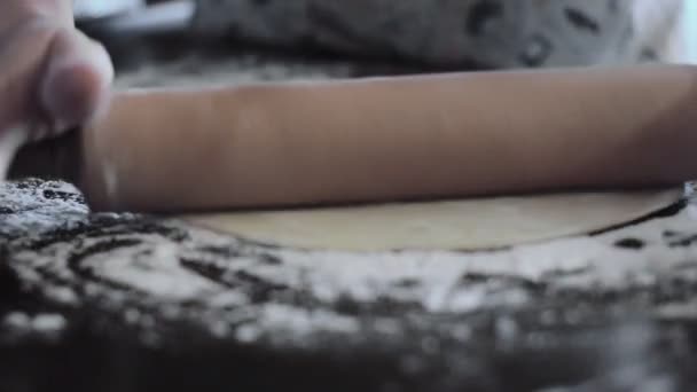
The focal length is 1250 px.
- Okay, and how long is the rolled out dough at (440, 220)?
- 8.3 inches
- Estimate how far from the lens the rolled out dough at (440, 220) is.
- 20.8 inches
